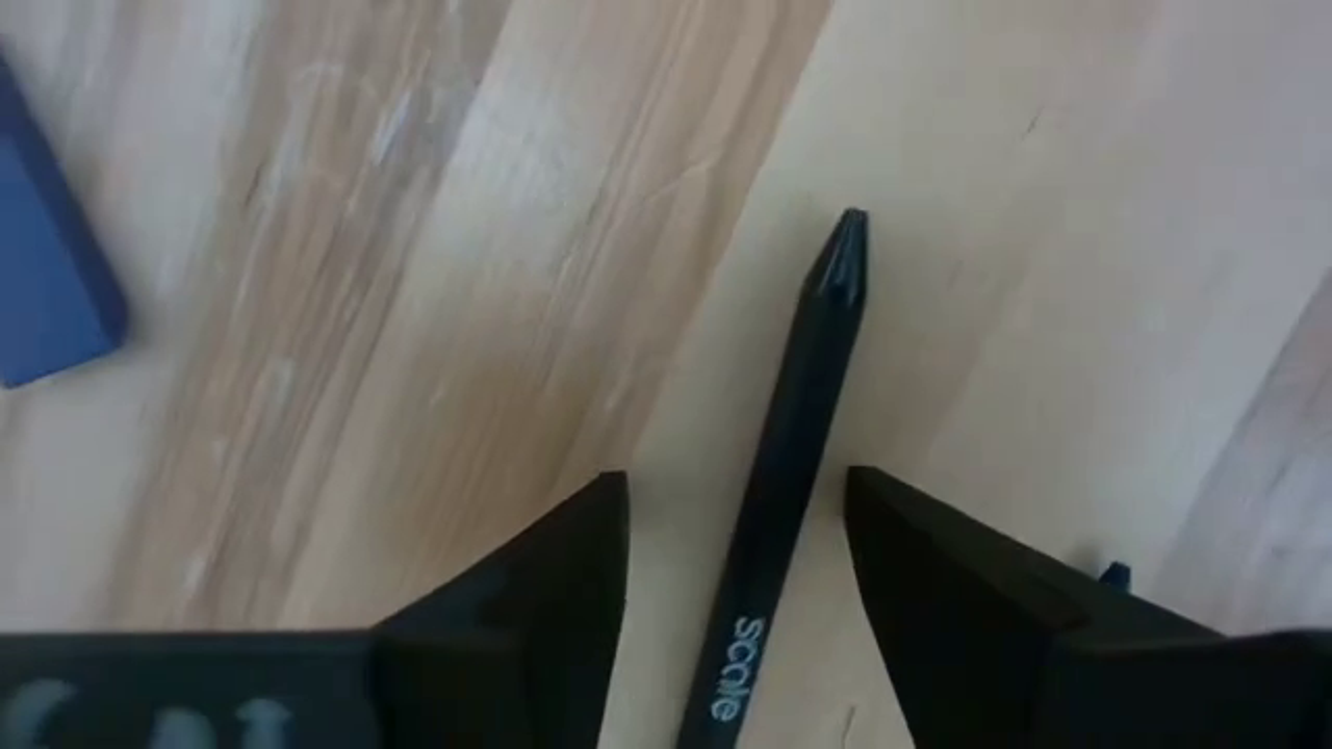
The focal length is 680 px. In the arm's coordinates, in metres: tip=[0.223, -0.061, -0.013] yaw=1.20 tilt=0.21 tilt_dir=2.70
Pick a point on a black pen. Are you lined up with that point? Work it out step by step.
Black pen: at (781, 469)
Spot straight below the gripper: (735, 498)
Offset right in the picture ≈ 0.006 m
Offset up in the picture ≈ 0.007 m
Picture right, in the arm's axes = (cos(yaw), sin(yaw)) = (cos(1.20), sin(1.20)) = (0.362, 0.932)
Picture up, in the arm's axes = (-sin(yaw), cos(yaw)) = (-0.932, 0.362)
Move = offset right × picture right + offset up × picture up = 0.006 × (0.362, 0.932) + 0.007 × (-0.932, 0.362) = (-0.004, 0.008) m
Target = tip + move = (0.223, -0.061) + (-0.004, 0.008) = (0.219, -0.053) m
Length of the move = √((-0.004)² + 0.008²) = 0.009 m
Lined up (within 0.02 m)? 0.009 < 0.02, so yes
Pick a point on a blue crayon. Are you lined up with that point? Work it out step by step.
Blue crayon: at (42, 263)
Spot straight below the gripper: (735, 498)
Offset right in the picture ≈ -0.106 m
Offset up in the picture ≈ 0.039 m
Picture right, in the arm's axes = (cos(yaw), sin(yaw)) = (cos(1.20), sin(1.20)) = (0.362, 0.932)
Picture up, in the arm's axes = (-sin(yaw), cos(yaw)) = (-0.932, 0.362)
Move = offset right × picture right + offset up × picture up = -0.106 × (0.362, 0.932) + 0.039 × (-0.932, 0.362) = (-0.075, -0.085) m
Target = tip + move = (0.223, -0.061) + (-0.075, -0.085) = (0.148, -0.146) m
Length of the move = √((-0.075)² + (-0.085)²) = 0.113 m
Lined up (within 0.02 m)? 0.113 ≥ 0.02, so no
